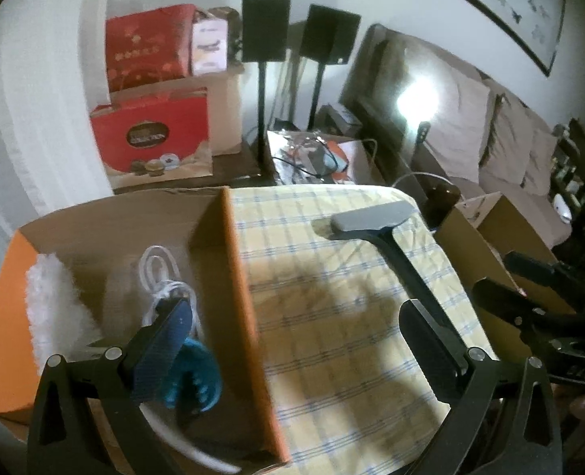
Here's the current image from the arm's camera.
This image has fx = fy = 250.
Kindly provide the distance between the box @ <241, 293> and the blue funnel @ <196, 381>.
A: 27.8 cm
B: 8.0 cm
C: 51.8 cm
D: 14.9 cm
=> B
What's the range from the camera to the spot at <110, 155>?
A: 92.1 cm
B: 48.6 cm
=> B
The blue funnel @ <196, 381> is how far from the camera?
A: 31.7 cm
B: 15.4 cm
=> B
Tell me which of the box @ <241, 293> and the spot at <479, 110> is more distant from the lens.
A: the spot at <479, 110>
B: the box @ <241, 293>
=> A
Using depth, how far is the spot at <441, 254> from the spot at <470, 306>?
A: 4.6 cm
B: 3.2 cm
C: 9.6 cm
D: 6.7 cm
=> C
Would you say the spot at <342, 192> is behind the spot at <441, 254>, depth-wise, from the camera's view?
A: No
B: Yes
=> B
